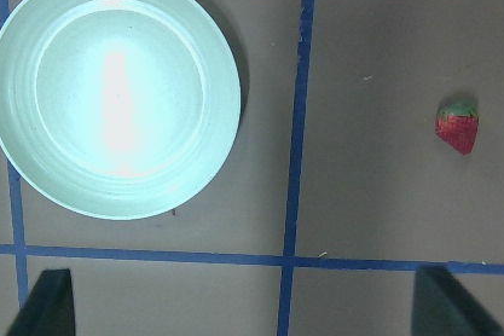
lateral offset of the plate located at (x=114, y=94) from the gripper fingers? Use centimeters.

Left 8.9 cm

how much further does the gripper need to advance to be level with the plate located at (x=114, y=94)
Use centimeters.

Around 30.2 cm

